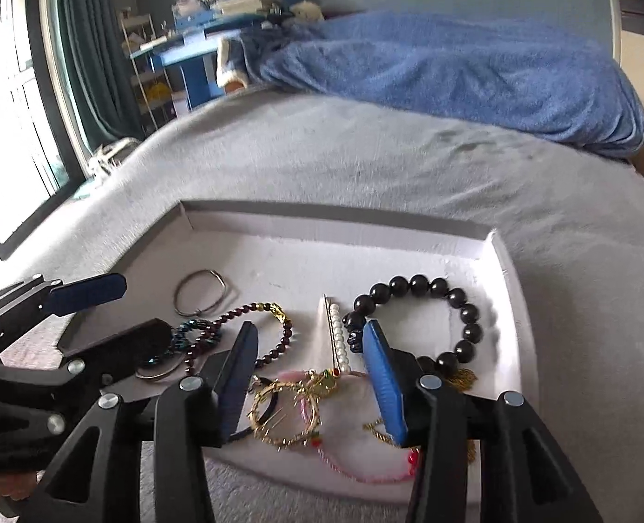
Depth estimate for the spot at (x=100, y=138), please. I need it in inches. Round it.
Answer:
Approx. 49 in
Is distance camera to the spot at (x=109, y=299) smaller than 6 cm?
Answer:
No
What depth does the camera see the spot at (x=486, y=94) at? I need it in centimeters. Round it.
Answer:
Approx. 55 cm
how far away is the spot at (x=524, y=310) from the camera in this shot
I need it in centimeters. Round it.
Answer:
Approx. 14 cm
